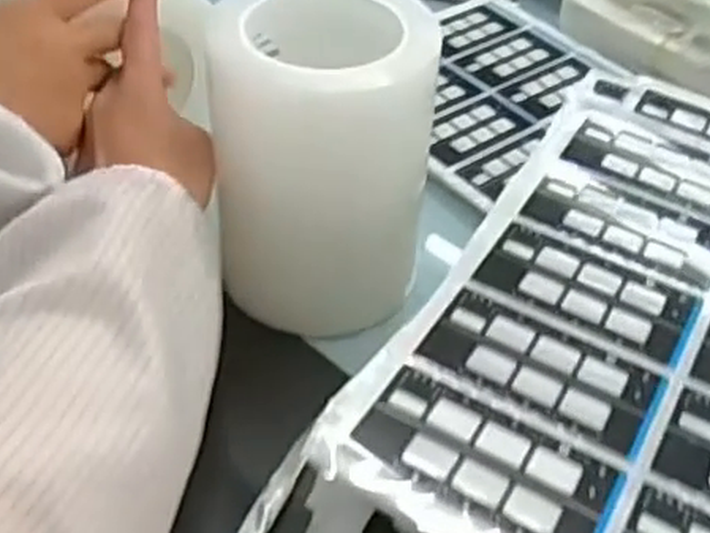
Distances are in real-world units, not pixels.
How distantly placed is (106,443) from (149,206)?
4.50 inches

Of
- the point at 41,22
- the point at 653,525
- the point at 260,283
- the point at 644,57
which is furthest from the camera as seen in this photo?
the point at 644,57

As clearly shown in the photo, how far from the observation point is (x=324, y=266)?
0.498m

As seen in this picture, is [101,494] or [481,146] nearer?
[101,494]

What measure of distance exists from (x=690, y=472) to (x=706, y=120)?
8.97 inches

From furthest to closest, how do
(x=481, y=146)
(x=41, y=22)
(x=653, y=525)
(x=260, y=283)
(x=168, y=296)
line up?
(x=481, y=146) > (x=260, y=283) > (x=41, y=22) > (x=168, y=296) > (x=653, y=525)

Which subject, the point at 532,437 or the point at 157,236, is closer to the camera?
the point at 532,437

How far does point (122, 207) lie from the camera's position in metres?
0.402

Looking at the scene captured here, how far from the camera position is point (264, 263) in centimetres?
50.0

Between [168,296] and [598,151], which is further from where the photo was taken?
[598,151]

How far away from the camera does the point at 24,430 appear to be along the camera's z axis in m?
0.326

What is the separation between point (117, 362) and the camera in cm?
36.5

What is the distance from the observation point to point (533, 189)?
0.436 m

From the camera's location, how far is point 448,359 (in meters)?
0.358

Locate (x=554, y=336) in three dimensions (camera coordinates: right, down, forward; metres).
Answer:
(0.080, 0.028, 0.370)

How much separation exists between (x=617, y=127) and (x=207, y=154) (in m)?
0.212

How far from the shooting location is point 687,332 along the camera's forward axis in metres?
0.374

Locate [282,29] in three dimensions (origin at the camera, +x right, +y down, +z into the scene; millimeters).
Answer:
(-39, -126, 484)

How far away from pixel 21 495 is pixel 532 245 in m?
0.226

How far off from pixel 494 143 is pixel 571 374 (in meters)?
0.304

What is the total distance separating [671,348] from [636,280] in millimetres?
39

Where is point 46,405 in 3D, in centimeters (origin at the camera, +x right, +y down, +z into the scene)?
(-11.0, 4.9, 33.7)

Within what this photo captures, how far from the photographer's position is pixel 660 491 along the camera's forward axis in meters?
0.319
